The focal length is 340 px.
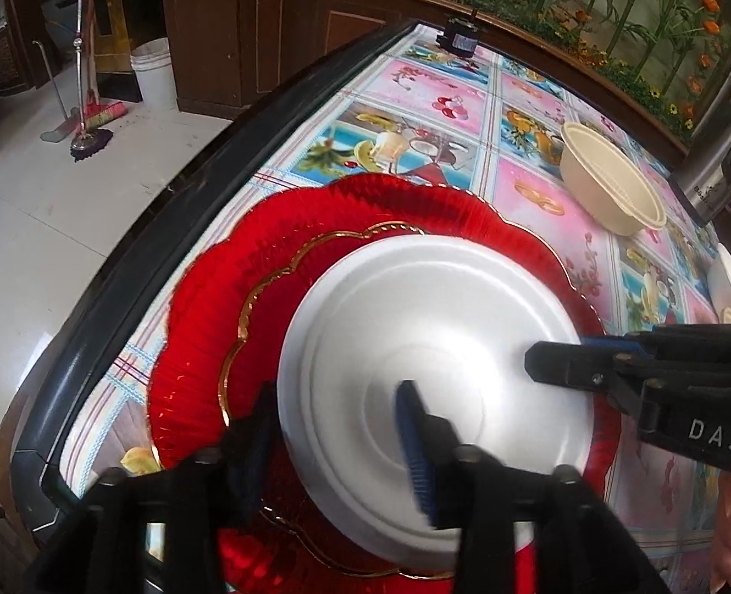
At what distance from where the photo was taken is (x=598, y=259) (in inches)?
9.79

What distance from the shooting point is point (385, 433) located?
0.122m

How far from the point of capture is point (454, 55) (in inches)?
16.84

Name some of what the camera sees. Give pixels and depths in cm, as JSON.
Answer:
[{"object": "broom", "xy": [90, 112], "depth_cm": 124.5}, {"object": "white bucket", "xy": [155, 72], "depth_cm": 116.1}, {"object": "small gold-rimmed red plate", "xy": [264, 327], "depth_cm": 13.6}, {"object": "big red plate", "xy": [209, 310], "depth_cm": 12.0}]

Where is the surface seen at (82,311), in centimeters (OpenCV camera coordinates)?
(-16.4, 0.8, 14.5)

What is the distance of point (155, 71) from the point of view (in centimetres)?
115.8

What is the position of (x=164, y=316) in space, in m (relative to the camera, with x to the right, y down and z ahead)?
(-0.105, 0.010, 0.153)

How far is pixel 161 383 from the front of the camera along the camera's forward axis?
0.321 feet

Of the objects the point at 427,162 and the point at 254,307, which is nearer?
the point at 254,307

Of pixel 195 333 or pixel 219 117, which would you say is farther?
pixel 219 117

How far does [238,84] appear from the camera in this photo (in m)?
1.211

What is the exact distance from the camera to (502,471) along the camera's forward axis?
0.069 meters

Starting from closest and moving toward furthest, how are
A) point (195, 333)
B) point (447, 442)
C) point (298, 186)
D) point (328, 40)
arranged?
point (447, 442) < point (195, 333) < point (298, 186) < point (328, 40)

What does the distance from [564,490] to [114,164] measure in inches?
69.10

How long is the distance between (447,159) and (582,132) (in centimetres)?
19.1

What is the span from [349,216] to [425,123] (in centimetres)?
18.6

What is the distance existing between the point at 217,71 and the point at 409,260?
1.581 meters

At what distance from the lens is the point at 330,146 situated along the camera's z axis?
0.243 m
